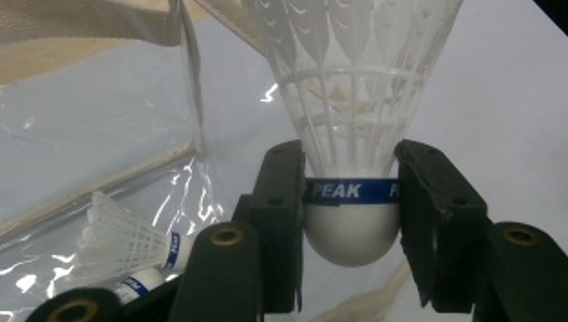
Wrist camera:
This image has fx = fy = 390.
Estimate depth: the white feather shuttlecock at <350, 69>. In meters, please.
approx. 0.089 m
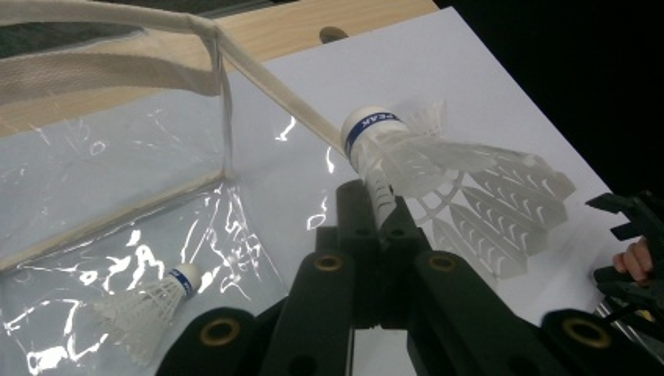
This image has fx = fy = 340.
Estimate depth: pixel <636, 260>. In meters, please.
approx. 0.393 m
